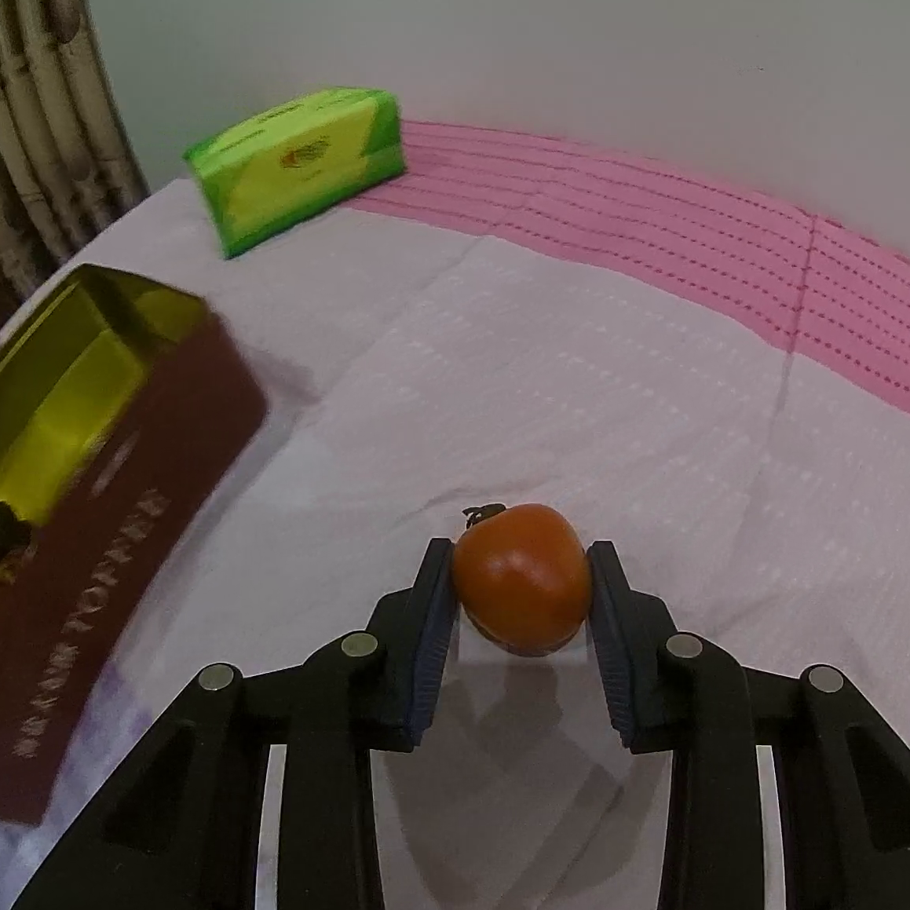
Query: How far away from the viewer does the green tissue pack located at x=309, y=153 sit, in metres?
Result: 0.234 metres
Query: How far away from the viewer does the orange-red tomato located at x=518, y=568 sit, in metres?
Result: 0.101 metres
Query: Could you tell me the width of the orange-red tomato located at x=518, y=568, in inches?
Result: 1.2 inches
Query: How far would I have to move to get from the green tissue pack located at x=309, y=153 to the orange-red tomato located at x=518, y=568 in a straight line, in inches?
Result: 10.5 inches
